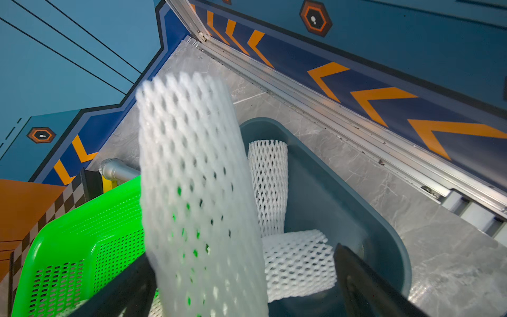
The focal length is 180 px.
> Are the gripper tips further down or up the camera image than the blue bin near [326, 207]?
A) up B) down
B
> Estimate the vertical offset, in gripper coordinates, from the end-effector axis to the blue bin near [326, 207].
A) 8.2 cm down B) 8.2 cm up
A
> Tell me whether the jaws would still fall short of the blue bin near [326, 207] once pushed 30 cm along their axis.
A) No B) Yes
A
